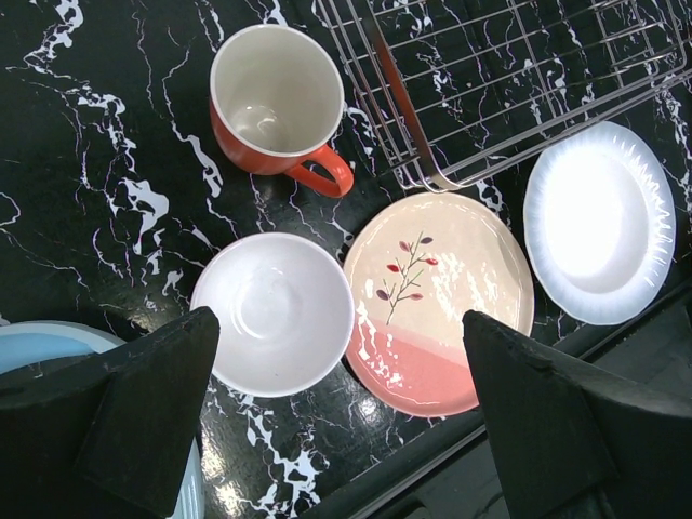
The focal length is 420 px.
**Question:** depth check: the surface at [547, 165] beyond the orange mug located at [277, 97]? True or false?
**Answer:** true

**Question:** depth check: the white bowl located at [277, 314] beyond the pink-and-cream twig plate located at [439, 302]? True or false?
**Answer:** false

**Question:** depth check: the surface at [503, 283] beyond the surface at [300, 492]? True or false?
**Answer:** true

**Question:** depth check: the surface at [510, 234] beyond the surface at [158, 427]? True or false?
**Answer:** true

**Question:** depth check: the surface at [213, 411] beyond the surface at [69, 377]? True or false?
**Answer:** true

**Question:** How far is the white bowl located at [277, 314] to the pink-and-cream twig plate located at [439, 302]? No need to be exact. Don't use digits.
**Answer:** sixteen centimetres

